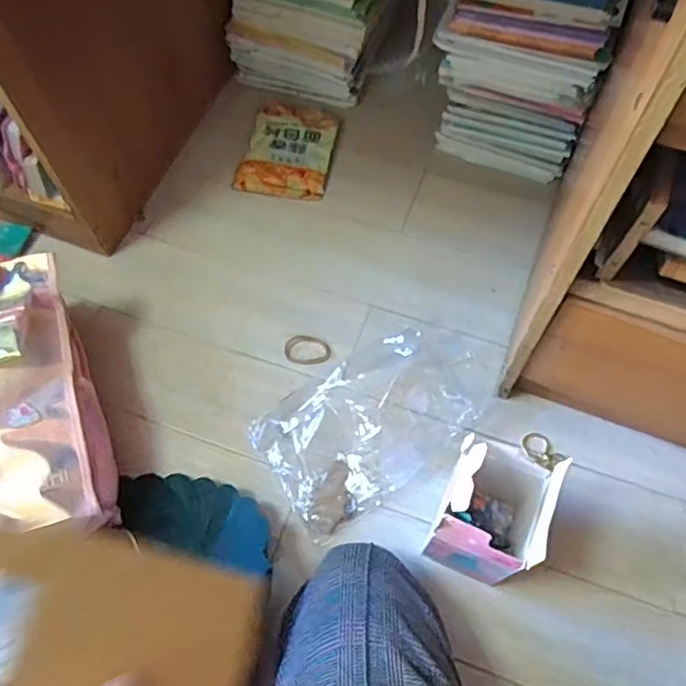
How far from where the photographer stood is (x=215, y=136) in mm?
1014

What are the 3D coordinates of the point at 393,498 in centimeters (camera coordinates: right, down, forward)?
(6.2, 19.1, 76.3)

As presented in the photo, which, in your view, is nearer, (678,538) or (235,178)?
(678,538)

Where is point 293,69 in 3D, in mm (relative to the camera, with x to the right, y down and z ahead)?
(-81, -443, 1008)

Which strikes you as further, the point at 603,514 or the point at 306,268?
the point at 306,268

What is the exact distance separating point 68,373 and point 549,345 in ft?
1.748

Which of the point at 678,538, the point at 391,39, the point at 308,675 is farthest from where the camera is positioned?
the point at 391,39

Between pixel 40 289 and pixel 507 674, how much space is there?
0.681 m

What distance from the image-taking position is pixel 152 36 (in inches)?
33.52

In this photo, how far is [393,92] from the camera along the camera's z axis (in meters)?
1.054

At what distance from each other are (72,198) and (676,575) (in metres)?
0.881

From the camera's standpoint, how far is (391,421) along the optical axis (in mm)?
781

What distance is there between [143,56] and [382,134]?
386 mm

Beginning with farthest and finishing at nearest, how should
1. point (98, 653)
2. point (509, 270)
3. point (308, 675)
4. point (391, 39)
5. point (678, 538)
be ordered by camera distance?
point (391, 39), point (509, 270), point (678, 538), point (308, 675), point (98, 653)

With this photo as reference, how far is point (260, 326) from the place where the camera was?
0.879 metres

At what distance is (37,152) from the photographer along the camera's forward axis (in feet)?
2.425

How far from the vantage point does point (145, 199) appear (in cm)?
95.6

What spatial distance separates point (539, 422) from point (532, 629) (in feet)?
0.806

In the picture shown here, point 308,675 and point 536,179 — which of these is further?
point 536,179

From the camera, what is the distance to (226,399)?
2.705 ft

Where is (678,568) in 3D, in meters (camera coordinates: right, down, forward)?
(0.399, 0.268, 0.739)

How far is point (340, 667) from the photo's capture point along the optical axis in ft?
1.694

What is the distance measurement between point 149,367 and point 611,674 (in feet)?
2.177
